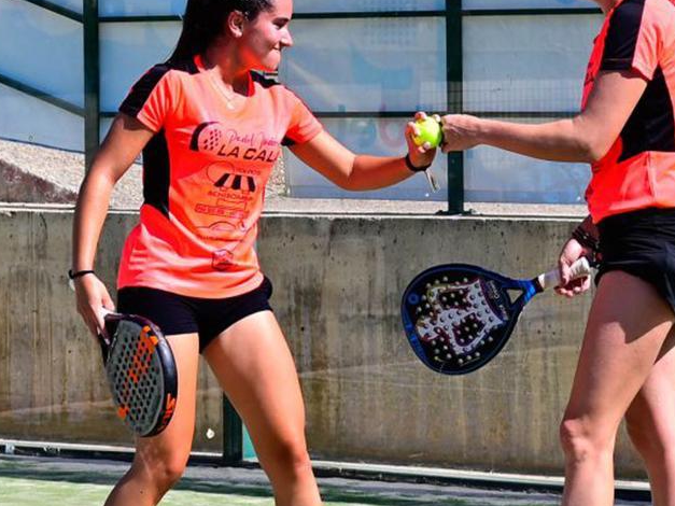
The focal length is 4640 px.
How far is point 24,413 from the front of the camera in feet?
68.1

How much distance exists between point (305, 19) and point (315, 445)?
1789 millimetres

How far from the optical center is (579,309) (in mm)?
18248

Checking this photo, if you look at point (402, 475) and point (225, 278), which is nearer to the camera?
point (225, 278)

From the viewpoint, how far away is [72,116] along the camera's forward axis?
2030cm

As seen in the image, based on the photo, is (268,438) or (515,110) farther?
(515,110)

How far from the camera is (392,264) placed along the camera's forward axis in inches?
748

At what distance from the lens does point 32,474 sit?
19577 millimetres

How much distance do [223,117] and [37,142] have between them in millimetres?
8605

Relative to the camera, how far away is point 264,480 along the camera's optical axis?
18.9 m

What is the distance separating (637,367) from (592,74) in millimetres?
733

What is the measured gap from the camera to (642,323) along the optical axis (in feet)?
37.7

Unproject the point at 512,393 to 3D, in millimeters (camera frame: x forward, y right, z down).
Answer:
(18534, 701, 562)

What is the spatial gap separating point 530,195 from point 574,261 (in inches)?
264

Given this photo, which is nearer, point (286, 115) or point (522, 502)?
point (286, 115)

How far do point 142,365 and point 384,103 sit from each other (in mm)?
7619

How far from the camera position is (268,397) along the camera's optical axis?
472 inches

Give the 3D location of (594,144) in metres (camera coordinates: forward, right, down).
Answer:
(11.20, 0.62, -0.26)

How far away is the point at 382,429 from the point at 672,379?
731cm

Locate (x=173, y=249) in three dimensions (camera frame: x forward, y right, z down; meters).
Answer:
(12.00, -0.42, -0.01)

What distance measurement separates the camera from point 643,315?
11493 millimetres
